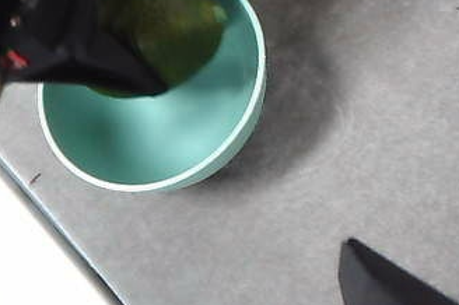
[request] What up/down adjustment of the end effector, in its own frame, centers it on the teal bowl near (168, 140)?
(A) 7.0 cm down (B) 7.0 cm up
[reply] A
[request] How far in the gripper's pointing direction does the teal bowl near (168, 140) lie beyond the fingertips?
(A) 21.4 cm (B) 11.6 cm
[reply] A
